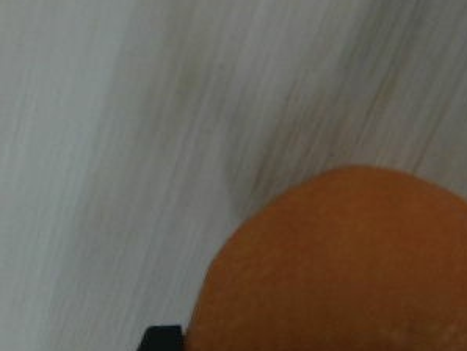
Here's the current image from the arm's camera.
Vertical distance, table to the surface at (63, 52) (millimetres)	0
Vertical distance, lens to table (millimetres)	151
